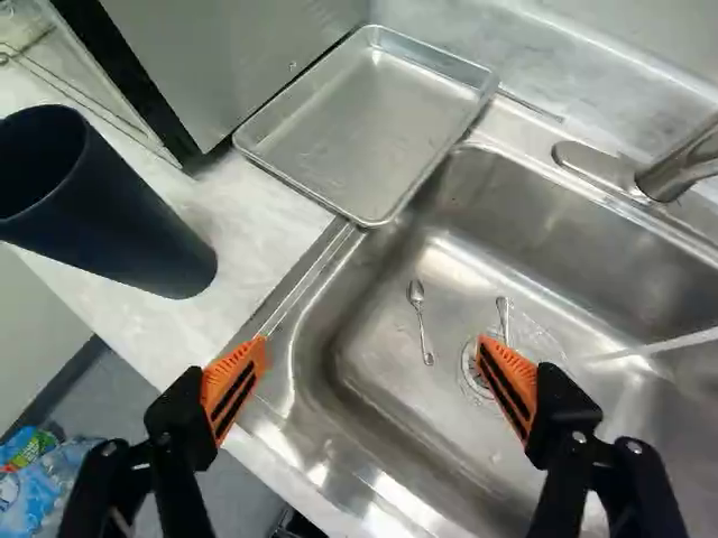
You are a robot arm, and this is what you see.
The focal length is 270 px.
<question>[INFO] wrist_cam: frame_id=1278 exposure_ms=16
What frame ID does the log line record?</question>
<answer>The log line records frame ID 1278.</answer>
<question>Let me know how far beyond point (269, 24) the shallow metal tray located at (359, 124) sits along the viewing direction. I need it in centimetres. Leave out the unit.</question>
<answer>8.5</answer>
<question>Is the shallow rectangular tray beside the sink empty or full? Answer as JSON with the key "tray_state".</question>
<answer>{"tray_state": "empty"}</answer>
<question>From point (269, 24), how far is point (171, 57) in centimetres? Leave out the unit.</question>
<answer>12.4</answer>
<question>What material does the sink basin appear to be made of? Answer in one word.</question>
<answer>Metal</answer>
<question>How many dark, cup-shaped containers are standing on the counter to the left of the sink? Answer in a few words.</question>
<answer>Just one</answer>
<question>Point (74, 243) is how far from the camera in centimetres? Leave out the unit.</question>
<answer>16.1</answer>
